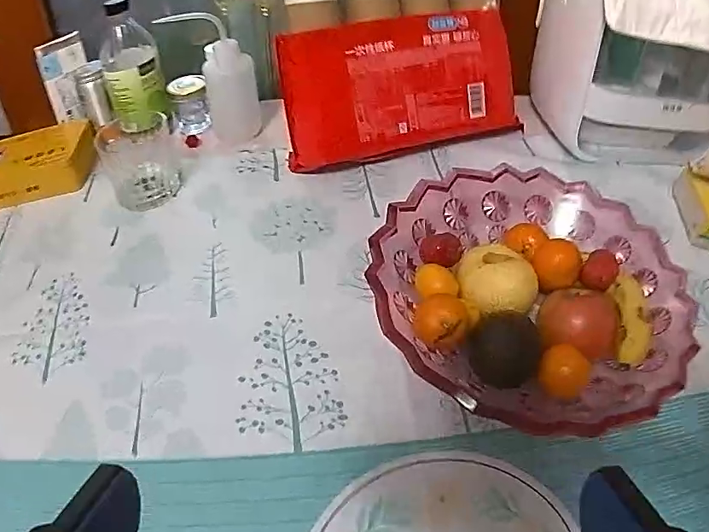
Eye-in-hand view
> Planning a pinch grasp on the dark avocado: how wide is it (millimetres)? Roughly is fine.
Edge to edge, the dark avocado spans 52 mm.
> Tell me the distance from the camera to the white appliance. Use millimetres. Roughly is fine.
From the viewpoint of this photo, the white appliance is 415 mm away.
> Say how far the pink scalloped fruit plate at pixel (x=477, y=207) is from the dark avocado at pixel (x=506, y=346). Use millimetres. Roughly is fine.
The 3D distance between the pink scalloped fruit plate at pixel (x=477, y=207) and the dark avocado at pixel (x=506, y=346) comes to 177 mm.
